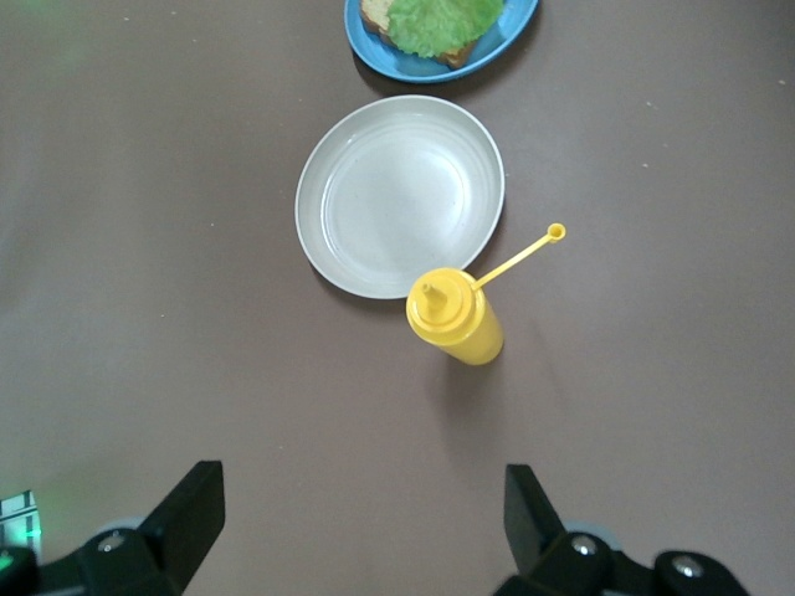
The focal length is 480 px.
Quick one: the lettuce leaf relative to the gripper fingertips, in millimeters, axes x right, y down, z forward? (36, -320, 292)
